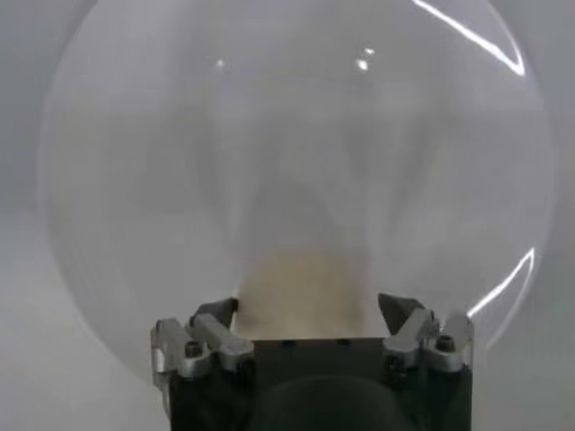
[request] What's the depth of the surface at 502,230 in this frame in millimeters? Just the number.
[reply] 250
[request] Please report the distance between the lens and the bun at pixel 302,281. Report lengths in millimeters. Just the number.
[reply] 255
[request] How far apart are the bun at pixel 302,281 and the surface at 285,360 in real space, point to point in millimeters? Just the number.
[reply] 102
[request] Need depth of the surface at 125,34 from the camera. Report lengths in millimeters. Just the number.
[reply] 242
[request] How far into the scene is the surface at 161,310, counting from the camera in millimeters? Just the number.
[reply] 249
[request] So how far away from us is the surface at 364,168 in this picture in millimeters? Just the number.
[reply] 260
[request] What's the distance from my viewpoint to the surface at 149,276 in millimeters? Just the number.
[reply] 249
